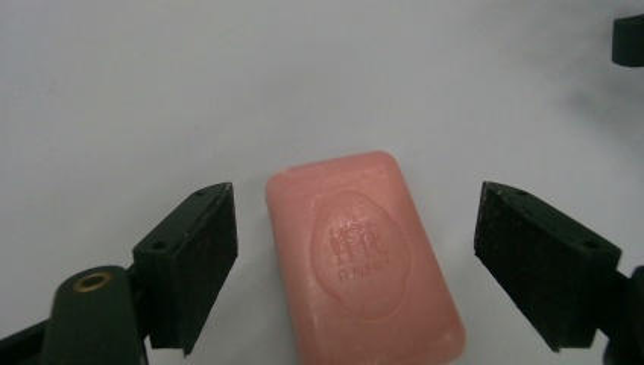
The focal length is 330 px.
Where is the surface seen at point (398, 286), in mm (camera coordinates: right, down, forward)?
(25, 33, 106)

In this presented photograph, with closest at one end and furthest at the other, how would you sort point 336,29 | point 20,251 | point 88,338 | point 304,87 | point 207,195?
point 88,338
point 207,195
point 20,251
point 304,87
point 336,29

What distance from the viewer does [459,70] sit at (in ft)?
0.62

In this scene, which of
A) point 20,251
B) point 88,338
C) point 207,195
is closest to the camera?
point 88,338

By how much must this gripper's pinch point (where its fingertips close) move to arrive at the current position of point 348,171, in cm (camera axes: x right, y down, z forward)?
(0.0, -1.2, 1.2)

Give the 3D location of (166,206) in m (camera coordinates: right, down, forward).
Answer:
(-0.069, 0.010, 0.145)

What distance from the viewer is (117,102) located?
169 mm

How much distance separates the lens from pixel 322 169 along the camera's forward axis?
0.13m

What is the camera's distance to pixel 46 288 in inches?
5.05

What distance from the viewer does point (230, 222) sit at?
0.09 meters

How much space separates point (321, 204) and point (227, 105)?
8.6 centimetres

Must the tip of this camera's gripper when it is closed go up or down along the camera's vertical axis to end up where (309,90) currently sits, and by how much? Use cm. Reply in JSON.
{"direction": "up", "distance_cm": 5.7}

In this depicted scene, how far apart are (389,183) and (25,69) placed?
0.20 m

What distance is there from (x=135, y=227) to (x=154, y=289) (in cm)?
8.9

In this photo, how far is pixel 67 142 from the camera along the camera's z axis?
158 mm

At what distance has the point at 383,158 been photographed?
128 millimetres

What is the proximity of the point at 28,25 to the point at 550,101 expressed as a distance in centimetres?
30.2

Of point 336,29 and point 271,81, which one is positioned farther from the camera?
point 336,29

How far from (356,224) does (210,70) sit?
125 millimetres

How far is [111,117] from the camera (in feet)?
0.54

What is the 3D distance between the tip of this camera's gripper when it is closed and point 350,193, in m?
0.008

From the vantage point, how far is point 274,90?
0.18 m

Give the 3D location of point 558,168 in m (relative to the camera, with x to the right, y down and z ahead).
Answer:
(0.117, -0.007, 0.162)

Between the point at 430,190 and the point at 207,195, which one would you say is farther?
the point at 430,190

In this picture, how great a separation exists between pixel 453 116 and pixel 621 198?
0.285 feet

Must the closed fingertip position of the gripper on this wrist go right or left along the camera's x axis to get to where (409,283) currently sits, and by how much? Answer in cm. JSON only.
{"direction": "right", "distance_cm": 1.9}

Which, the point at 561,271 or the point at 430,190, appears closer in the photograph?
the point at 561,271
